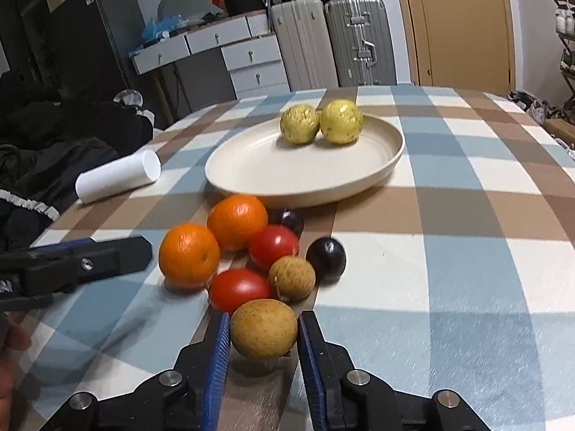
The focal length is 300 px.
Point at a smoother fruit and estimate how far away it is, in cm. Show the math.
Location: (189, 255)
Endpoints: (174, 284), (203, 226)
Size in pixels = √((203 - 174)² + (284 - 226)²) = 65 px
True size ≈ 4.1 cm
Distance = focal length × true size / size in pixels = 300 × 4.1 / 65 = 18.9 cm
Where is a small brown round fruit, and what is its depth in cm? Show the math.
Location: (292, 277)
Endpoints: (268, 278), (315, 278)
Size in pixels = 315 - 268 = 47 px
True size ≈ 2.6 cm
Distance = focal length × true size / size in pixels = 300 × 2.6 / 47 = 16.6 cm
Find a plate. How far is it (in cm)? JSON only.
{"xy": [257, 161], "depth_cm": 32.9}
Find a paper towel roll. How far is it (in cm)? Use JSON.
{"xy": [137, 170], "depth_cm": 34.8}
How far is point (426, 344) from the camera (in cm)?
13.2
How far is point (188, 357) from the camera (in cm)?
8.7
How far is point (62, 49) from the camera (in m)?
1.582
